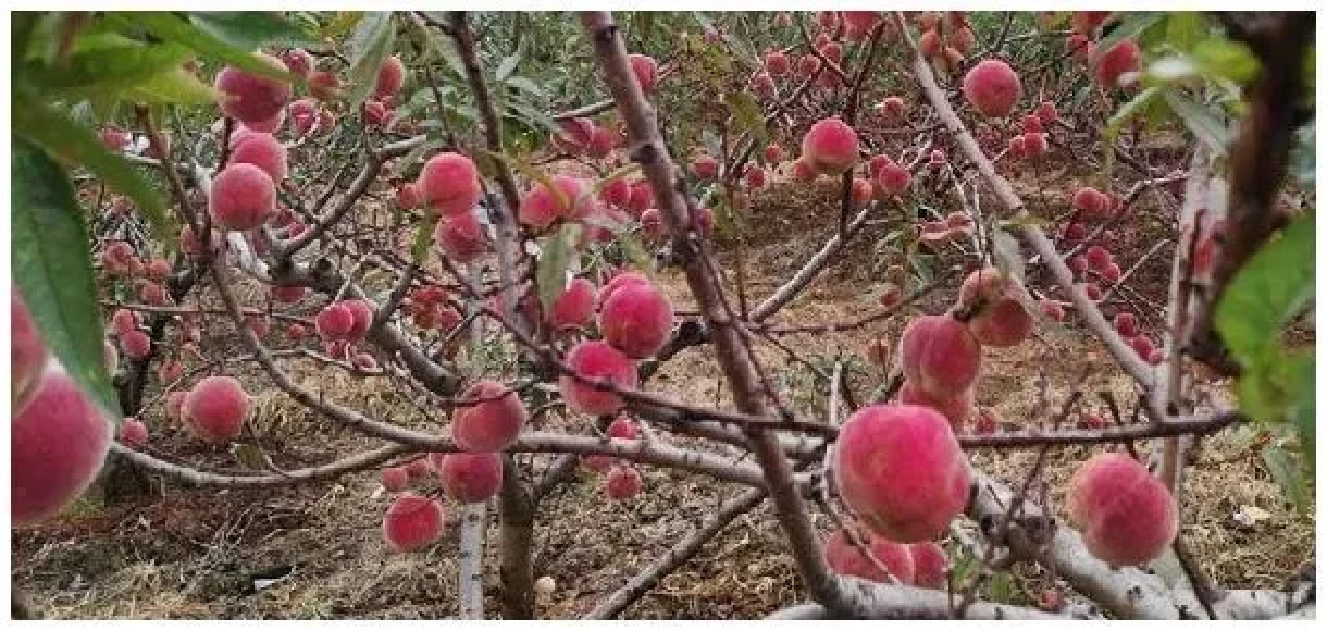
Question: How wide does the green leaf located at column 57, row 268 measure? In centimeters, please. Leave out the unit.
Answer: 3.0

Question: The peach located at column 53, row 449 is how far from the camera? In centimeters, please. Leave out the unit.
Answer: 84.0

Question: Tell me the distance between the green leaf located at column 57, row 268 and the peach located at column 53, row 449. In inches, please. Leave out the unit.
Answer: 4.2

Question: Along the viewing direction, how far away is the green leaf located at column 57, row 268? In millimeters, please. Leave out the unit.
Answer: 768

